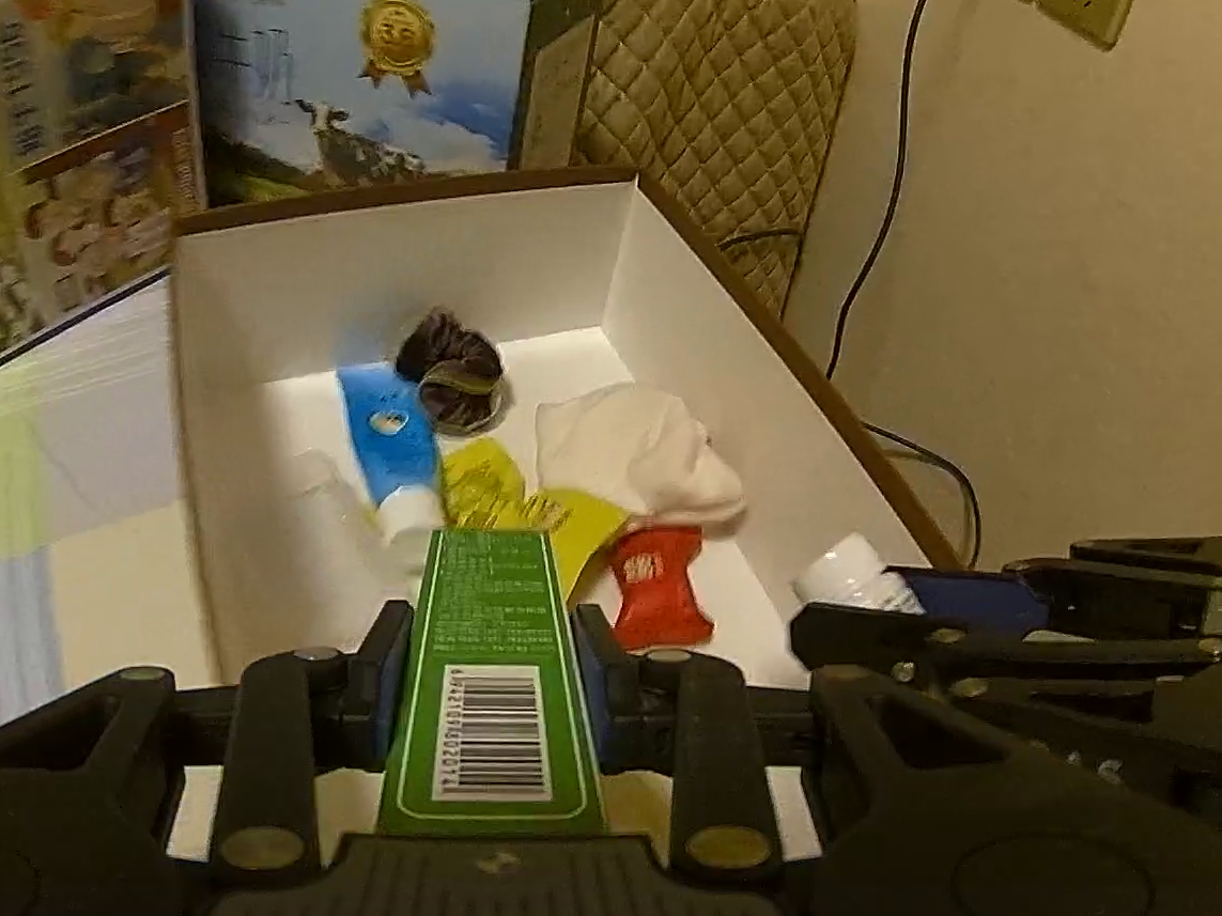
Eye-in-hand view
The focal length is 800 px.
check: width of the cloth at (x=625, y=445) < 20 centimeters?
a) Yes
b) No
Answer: a)
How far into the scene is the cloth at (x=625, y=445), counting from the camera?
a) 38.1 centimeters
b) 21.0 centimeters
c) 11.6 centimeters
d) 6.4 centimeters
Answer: a)
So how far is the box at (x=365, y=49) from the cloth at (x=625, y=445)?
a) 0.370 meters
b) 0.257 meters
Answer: b)
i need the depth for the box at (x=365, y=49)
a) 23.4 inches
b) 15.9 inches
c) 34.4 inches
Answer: b)
